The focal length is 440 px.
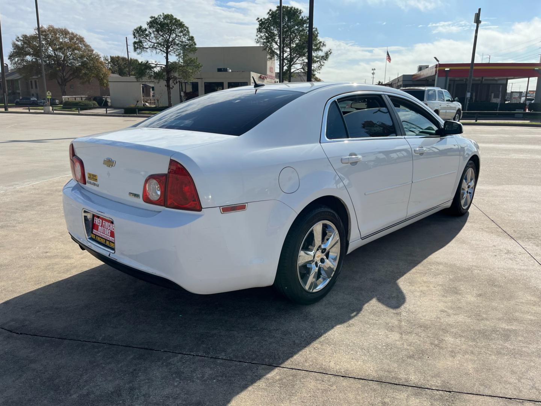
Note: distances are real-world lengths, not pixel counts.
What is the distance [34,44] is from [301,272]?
73608mm

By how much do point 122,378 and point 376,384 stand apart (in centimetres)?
143

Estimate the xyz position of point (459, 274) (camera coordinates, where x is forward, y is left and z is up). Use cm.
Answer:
(396, -171, -65)

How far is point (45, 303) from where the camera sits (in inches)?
132

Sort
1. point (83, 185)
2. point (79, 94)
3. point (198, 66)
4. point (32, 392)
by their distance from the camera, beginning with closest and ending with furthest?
point (32, 392) < point (83, 185) < point (198, 66) < point (79, 94)

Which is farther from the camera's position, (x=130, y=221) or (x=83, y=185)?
(x=83, y=185)

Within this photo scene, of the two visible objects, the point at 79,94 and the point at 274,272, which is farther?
the point at 79,94

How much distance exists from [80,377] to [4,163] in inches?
332

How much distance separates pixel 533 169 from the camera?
31.0ft

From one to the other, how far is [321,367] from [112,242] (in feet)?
5.17

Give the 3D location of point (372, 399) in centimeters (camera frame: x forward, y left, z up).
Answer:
(233, -55, -105)

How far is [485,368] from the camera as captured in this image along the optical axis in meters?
2.61

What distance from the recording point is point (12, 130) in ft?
60.7

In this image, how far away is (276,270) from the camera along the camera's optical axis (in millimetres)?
2973

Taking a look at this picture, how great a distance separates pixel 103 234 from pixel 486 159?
33.9ft

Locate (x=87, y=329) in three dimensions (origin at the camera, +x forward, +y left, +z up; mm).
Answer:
(2996, 1253, -867)

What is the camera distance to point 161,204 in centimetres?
268

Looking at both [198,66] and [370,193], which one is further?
[198,66]

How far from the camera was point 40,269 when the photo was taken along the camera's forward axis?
157 inches

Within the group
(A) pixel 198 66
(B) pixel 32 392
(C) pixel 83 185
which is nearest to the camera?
(B) pixel 32 392

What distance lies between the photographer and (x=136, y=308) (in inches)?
130

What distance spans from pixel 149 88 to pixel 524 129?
223 feet

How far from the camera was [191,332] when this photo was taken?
2.99 m
